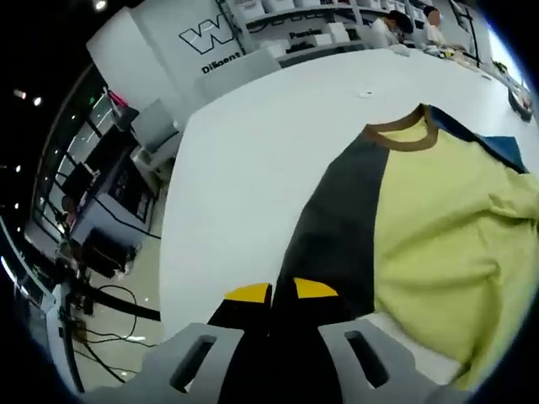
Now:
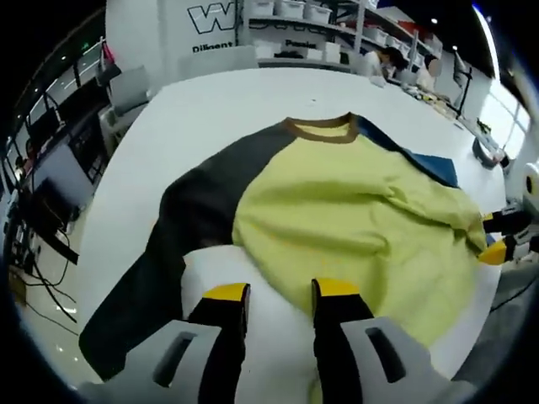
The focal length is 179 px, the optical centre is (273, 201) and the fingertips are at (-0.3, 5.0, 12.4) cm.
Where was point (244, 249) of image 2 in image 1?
[389, 313]
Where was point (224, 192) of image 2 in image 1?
[350, 249]
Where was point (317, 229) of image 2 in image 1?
[446, 269]
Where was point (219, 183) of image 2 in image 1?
[338, 235]
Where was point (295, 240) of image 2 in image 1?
[431, 290]
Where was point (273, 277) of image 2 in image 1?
[421, 336]
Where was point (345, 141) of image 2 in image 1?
[431, 143]
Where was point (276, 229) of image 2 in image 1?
[415, 283]
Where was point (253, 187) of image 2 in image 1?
[377, 235]
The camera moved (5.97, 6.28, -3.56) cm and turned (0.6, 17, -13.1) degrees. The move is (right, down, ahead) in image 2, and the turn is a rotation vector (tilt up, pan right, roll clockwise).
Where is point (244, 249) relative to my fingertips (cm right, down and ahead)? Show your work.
Same point in image 1: (389, 313)
Lens distortion: too large to triangulate
Depth by eye ≈ 15.1 cm
Right of the camera ≈ -2.5 cm
Down from the camera ≈ 4.2 cm
Offset = (right, down, depth) - fingertips = (-2.5, 4.2, 15.1) - (-0.3, 5.0, 12.4) = (-2.2, -0.8, 2.7) cm
If I closed now, would that point be between the fingertips? no
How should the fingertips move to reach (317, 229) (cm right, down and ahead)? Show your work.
Same point in image 1: (446, 269)
Lens distortion: too large to triangulate
Depth by eye ≈ 16.2 cm
Right of the camera = (x - centre x) * depth / focal length = (317 - 273) * 16.2 / 179 = 4.0 cm
Down from the camera = (y - centre y) * depth / focal length = (229 - 201) * 16.2 / 179 = 2.5 cm
Offset = (right, down, depth) - fingertips = (4.0, 2.5, 16.2) - (-0.3, 5.0, 12.4) = (4.3, -2.5, 3.8) cm
If I closed now, would that point be between the fingertips? no
